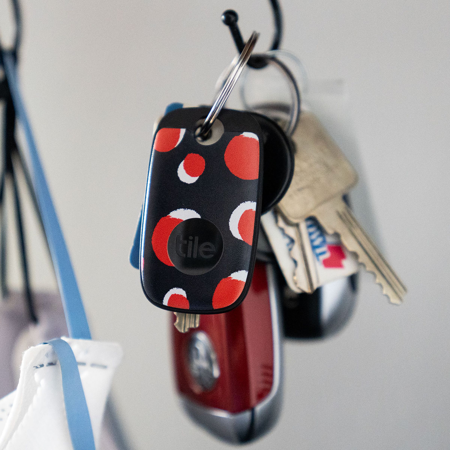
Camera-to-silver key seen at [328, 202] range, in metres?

0.171

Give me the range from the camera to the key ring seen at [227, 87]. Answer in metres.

0.141

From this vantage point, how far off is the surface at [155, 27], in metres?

0.240

